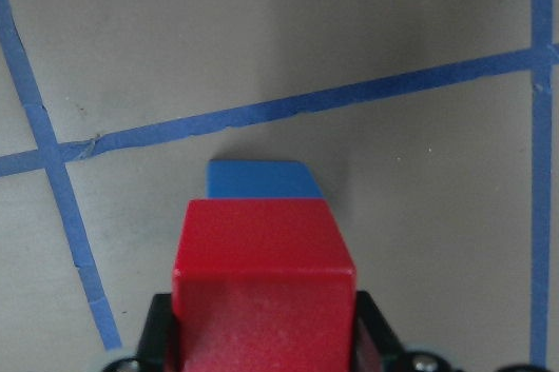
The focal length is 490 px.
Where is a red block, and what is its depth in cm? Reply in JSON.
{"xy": [265, 273], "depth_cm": 13.8}
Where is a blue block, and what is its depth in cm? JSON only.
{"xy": [232, 178], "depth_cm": 21.8}
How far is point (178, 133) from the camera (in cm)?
23.5
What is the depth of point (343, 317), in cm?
13.6
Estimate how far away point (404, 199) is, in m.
0.250
